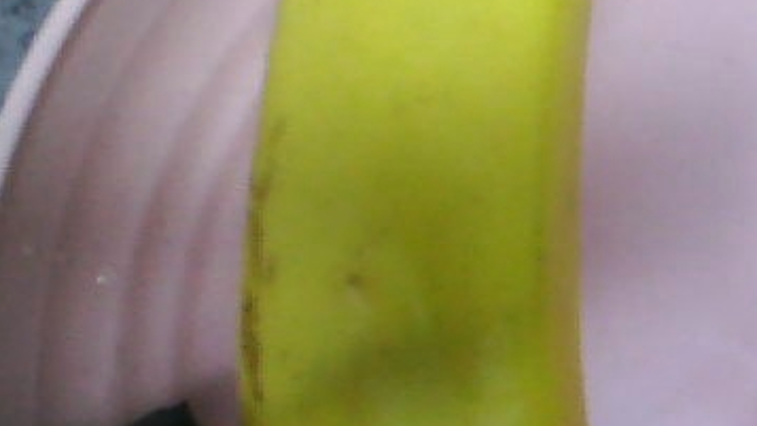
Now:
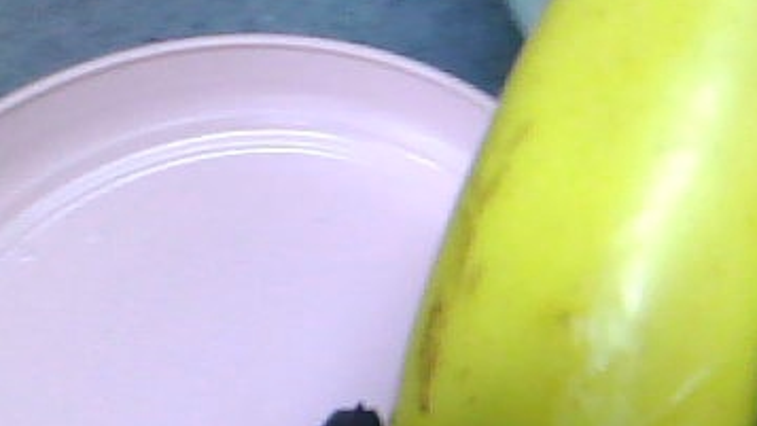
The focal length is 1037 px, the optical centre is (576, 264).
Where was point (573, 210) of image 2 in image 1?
moved
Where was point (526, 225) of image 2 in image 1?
moved
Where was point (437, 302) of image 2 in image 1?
moved
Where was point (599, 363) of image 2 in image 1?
moved
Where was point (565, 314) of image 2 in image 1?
moved
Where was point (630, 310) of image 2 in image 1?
moved
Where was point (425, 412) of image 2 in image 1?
moved
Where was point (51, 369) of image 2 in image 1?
hidden
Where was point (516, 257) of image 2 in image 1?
moved
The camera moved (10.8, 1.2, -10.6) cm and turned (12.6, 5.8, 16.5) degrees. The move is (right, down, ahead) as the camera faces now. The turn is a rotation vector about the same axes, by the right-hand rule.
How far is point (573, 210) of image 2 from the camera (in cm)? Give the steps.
Same point in image 1: it moved, so can't triangulate
Estimated depth ≈ 10.4 cm
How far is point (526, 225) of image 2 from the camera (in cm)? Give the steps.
Same point in image 1: it moved, so can't triangulate
Estimated depth ≈ 10.5 cm
